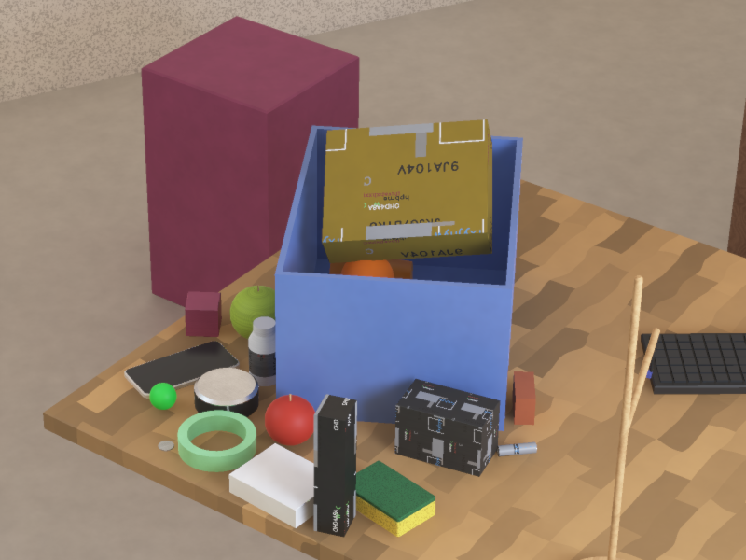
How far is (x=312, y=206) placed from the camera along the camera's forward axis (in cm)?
303.1

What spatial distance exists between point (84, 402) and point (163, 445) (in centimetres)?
14.8

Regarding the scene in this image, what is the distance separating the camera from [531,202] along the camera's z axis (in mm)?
3295

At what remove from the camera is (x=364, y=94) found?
5.487 metres

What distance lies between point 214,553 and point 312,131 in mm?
1177

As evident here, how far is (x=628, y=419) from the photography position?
236.1cm

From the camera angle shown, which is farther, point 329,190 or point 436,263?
point 436,263

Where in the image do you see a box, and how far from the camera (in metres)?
[447,427], 2.686 metres

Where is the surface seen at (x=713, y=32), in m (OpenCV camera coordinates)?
(0.933, -0.677, 5.831)

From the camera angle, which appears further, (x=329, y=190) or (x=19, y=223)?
(x=19, y=223)

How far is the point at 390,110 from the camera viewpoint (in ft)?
17.766

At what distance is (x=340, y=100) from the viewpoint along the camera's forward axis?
4.427m

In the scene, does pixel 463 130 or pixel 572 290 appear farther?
pixel 572 290

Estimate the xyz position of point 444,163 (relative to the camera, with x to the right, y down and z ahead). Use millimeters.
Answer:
(95, -155, 2845)

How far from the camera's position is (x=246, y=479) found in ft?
8.687

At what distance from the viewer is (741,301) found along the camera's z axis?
306.5 cm

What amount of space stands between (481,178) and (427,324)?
0.233 metres

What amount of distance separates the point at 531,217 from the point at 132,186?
1994 mm
